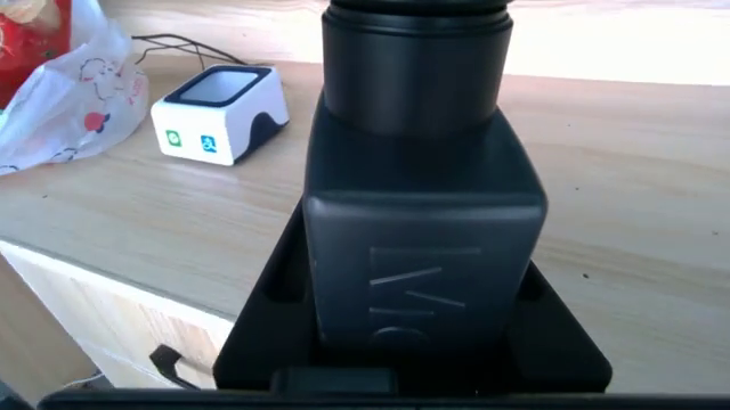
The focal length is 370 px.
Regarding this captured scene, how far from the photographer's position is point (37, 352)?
1.117 m

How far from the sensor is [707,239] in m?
0.255

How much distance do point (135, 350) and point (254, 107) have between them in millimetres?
260

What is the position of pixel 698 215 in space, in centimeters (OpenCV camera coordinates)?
(25.2, 0.9, 27.5)

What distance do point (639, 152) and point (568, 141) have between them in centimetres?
6.2

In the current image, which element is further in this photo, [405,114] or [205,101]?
[205,101]

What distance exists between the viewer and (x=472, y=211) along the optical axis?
0.189 ft

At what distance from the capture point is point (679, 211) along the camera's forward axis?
28.2 centimetres

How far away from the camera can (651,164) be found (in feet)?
1.096

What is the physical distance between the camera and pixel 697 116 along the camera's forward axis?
399 mm

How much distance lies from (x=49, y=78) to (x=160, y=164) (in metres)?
0.147

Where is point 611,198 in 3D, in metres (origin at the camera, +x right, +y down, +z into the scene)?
(0.203, -0.004, 0.299)

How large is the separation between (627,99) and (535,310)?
0.485 meters

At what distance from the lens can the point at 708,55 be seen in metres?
0.456

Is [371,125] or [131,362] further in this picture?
[131,362]

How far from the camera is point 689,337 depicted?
0.193 meters

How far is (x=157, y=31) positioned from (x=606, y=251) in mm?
877

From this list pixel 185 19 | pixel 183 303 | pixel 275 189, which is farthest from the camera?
pixel 185 19

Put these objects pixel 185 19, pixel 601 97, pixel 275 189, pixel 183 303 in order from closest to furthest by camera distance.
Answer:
pixel 183 303, pixel 275 189, pixel 601 97, pixel 185 19

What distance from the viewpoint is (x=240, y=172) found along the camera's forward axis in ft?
1.202

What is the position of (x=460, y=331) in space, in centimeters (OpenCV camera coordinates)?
(1.9, 2.5, 7.3)

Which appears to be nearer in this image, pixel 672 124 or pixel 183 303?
pixel 183 303

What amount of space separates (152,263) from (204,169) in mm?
134
